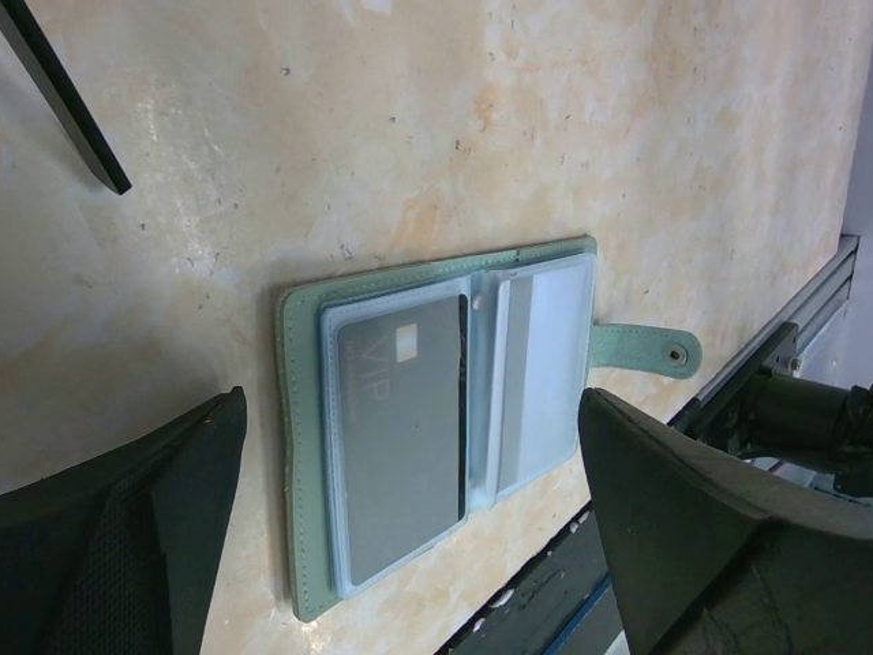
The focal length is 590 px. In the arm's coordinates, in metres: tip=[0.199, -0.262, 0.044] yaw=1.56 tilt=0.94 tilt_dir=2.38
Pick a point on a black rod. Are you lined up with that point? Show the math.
Black rod: at (55, 89)
Spot straight below the gripper: (349, 380)
Error right in the picture ≈ -0.069 m
Error up in the picture ≈ 0.069 m
Picture right, in the arm's axes = (cos(yaw), sin(yaw)) = (cos(1.56), sin(1.56)) = (0.011, 1.000)
Picture up, in the arm's axes = (-sin(yaw), cos(yaw)) = (-1.000, 0.011)
Move = error right × picture right + error up × picture up = -0.069 × (0.011, 1.000) + 0.069 × (-1.000, 0.011) = (-0.070, -0.068) m
New position = tip + move = (0.199, -0.262) + (-0.070, -0.068) = (0.129, -0.330) m
Length of the move = √((-0.070)² + (-0.068)²) = 0.098 m
Lined up (within 0.02 m)? 0.098 ≥ 0.02, so no
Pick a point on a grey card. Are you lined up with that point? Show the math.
Grey card: at (401, 423)
Spot straight below the gripper: (349, 380)
Error right in the picture ≈ 0.020 m
Error up in the picture ≈ -0.019 m
Picture right, in the arm's axes = (cos(yaw), sin(yaw)) = (cos(1.56), sin(1.56)) = (0.011, 1.000)
Picture up, in the arm's axes = (-sin(yaw), cos(yaw)) = (-1.000, 0.011)
Move = error right × picture right + error up × picture up = 0.020 × (0.011, 1.000) + (-0.019) × (-1.000, 0.011) = (0.019, 0.020) m
New position = tip + move = (0.199, -0.262) + (0.019, 0.020) = (0.218, -0.242) m
Length of the move = √(0.019² + 0.020²) = 0.028 m
Lined up (within 0.02 m)? 0.028 ≥ 0.02, so no
